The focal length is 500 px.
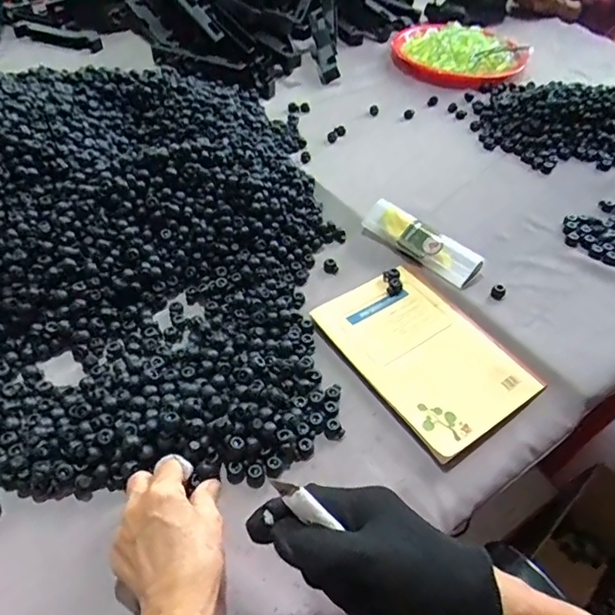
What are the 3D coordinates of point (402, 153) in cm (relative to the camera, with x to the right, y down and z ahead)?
(14.8, -24.0, 78.5)

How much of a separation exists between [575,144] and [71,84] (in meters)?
0.80

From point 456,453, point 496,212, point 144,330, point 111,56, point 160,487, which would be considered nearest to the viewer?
point 160,487

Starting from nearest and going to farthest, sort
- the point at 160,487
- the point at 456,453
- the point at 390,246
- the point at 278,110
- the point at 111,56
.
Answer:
the point at 160,487 < the point at 456,453 < the point at 390,246 < the point at 278,110 < the point at 111,56

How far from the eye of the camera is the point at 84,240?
547mm

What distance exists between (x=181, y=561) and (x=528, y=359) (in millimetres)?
373

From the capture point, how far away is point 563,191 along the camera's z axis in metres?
0.70

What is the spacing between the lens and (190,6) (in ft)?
3.13

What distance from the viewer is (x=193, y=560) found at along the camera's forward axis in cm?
32.7

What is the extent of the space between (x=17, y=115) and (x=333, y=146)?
440 millimetres

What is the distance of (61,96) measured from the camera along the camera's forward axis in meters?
0.72

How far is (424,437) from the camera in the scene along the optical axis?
456 mm

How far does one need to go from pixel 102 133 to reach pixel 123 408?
432 mm

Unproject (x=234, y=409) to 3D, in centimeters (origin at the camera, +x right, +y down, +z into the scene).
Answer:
(-6.5, 9.1, 44.8)

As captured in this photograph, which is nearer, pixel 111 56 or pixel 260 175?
pixel 260 175

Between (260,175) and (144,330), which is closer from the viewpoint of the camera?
(144,330)

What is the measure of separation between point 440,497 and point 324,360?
6.68 inches

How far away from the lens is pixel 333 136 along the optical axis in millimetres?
801

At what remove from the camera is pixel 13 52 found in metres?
1.06

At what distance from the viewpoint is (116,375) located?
1.580 ft

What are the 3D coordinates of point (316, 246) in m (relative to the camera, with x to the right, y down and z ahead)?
(0.012, -0.077, 0.635)

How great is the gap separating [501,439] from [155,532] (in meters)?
0.31

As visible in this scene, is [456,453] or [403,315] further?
[403,315]
